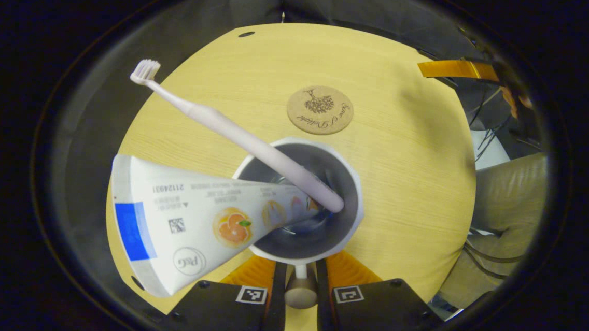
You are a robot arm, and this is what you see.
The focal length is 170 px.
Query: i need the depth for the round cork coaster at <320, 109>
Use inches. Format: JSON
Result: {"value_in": 8.6}
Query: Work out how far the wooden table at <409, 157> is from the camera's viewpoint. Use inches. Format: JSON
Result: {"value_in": 7.4}
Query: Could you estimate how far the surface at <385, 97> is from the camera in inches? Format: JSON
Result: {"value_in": 8.5}
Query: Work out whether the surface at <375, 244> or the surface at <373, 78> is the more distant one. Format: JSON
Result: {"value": "surface at <373, 78>"}
